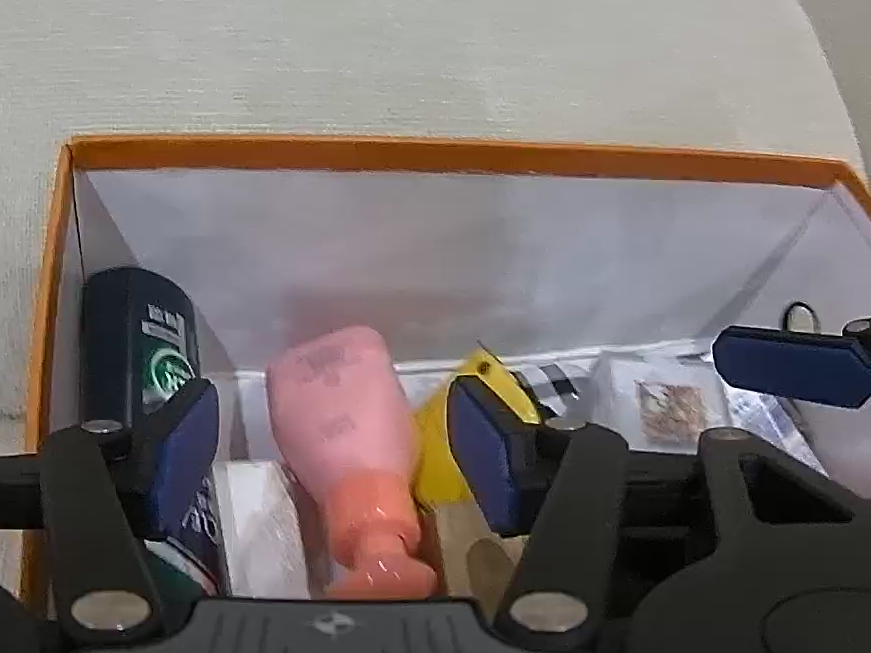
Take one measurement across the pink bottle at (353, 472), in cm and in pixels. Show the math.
Actual size ≈ 3.7 cm
Edge pixels: (297, 492), (415, 452)
Size in the image = √((415 − 297)² + (492 − 452)²) = 125 px
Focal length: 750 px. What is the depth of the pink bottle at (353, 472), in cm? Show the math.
Distance from the camera = focal length × actual size ÷ size in the image = 750 × 3.7 ÷ 125 = 22.2 cm
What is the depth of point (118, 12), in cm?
29.1
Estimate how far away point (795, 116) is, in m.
0.37
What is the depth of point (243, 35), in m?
0.30
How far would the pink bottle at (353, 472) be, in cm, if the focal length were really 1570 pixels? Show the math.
Distance from the camera = focal length × actual size ÷ size in the image = 1570 × 3.7 ÷ 125 = 46.5 cm
